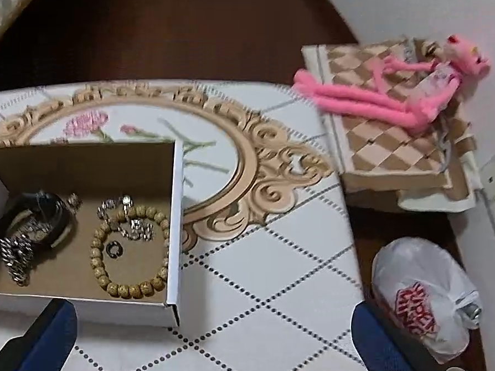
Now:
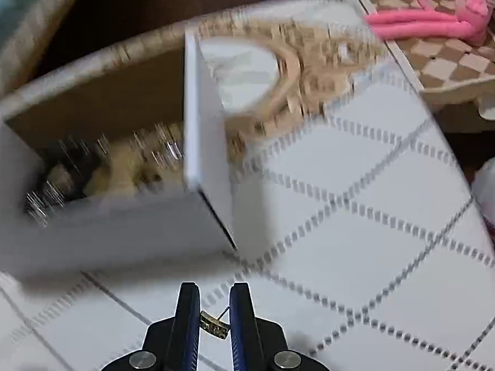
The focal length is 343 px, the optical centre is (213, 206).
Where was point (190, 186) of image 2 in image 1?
[167, 303]
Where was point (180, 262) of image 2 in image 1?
[134, 327]
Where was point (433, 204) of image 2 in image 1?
[333, 317]
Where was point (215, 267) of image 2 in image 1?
[161, 337]
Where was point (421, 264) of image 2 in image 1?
[313, 360]
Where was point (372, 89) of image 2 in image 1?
[310, 204]
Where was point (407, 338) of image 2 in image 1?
out of view
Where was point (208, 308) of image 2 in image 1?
[154, 368]
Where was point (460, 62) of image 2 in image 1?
[394, 152]
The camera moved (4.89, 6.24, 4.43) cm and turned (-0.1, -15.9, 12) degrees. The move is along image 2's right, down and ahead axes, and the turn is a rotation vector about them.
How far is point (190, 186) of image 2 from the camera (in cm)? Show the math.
In image 1: (167, 303)
Lens distortion: small
Without the rotation = (167, 303) rotated by (0.1, 15.9, -12) degrees = (284, 301)
Shift in y = 301 - 186 = 115 px
Pixels from centre = 301 - 206 = 95 px
Depth = (focal length · move down - pixels from centre · move ahead) / shift = (343 · 6.24 - 95 · 4.43) / 115 = (2140.32 - 420.85) / 115 = 1719.47 / 115 = 15.0 cm
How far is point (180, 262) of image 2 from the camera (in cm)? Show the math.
In image 1: (134, 327)
Lens distortion: too large to triangulate
Estimated depth ≈ 20.7 cm
